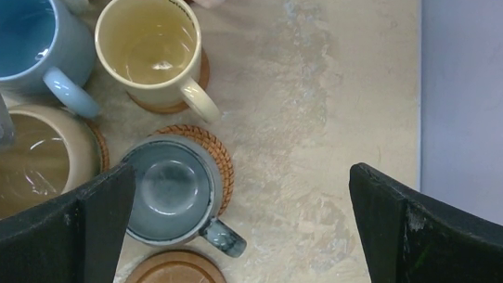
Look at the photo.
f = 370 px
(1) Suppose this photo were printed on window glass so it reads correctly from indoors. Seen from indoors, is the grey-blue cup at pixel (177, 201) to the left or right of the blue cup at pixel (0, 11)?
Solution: Right
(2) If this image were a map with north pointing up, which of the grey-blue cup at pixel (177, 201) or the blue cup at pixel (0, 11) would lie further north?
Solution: The blue cup
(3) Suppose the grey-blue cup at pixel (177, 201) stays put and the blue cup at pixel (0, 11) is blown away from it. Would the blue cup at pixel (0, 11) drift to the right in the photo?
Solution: No
